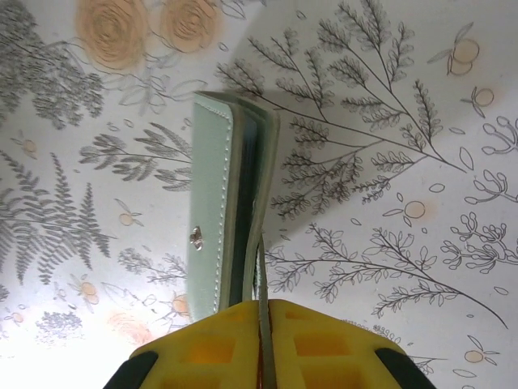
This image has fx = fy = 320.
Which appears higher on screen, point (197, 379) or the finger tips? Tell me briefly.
The finger tips are higher in the frame.
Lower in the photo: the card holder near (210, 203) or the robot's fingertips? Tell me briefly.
In the photo, the robot's fingertips appear lower than the card holder near (210, 203).
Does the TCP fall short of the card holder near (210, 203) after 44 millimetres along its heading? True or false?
true
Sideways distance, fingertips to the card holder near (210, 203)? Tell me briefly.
Something like 26 millimetres left.
